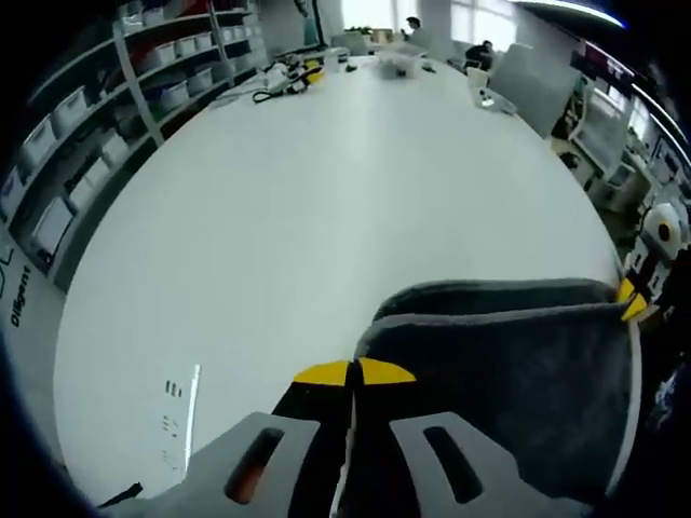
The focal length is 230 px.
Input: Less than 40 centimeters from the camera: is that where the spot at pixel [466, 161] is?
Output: Yes
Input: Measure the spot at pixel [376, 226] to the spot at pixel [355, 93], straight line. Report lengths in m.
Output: 0.483 meters or so.
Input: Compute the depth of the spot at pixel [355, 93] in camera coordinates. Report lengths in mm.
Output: 494 millimeters.
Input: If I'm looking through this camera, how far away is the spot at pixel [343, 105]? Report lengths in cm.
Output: It's roughly 44.0 centimeters from the lens.
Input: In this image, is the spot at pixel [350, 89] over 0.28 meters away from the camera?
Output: Yes
